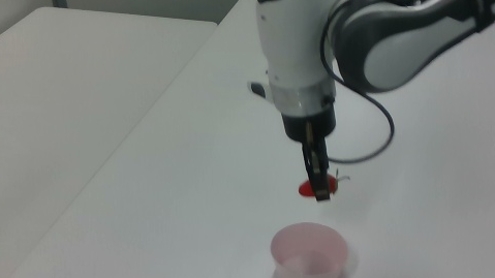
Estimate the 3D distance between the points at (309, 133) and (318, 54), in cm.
12.4
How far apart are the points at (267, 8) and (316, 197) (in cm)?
33.4
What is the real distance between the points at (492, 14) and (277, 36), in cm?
24.4
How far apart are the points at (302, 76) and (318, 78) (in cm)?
2.3
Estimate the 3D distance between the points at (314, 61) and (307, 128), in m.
0.107
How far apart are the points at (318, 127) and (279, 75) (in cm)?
10.1
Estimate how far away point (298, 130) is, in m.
0.879
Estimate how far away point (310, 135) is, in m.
0.878
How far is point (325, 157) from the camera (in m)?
0.922
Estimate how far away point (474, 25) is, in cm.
71.2
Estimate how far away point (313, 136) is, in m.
0.880
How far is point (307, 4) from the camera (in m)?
0.753
